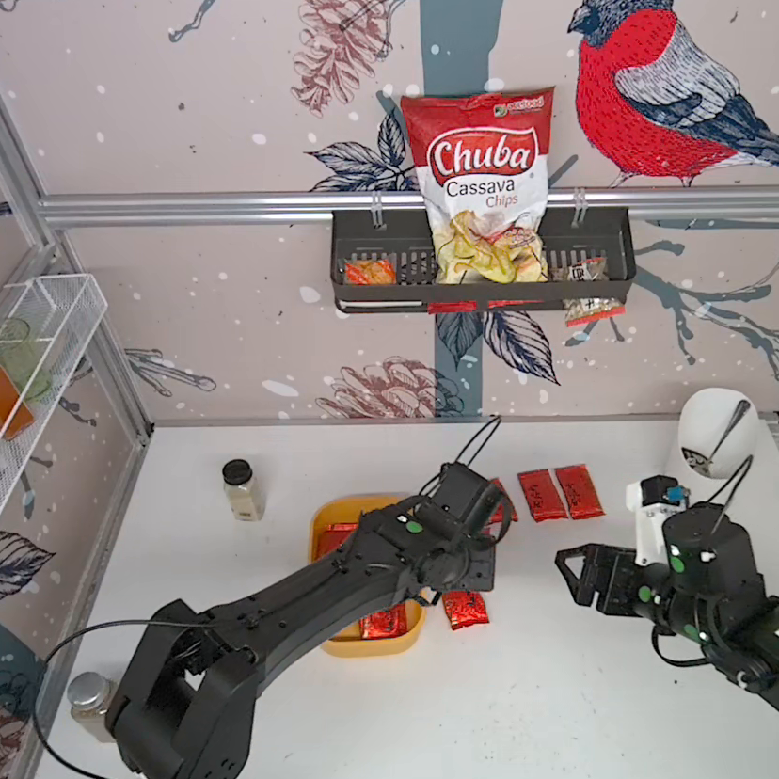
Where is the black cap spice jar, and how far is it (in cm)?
(245, 495), 104.2 cm
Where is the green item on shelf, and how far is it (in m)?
(20, 355), 0.768 m
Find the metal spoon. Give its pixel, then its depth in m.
(702, 464), 1.100 m
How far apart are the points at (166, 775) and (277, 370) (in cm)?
82.8
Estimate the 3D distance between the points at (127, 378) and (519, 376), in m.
0.689
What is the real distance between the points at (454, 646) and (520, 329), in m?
0.544
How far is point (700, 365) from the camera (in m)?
1.212
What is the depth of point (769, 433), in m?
1.214
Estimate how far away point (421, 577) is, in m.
0.623
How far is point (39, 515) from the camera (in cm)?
96.8
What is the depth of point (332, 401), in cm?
124.5
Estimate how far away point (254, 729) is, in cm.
49.7
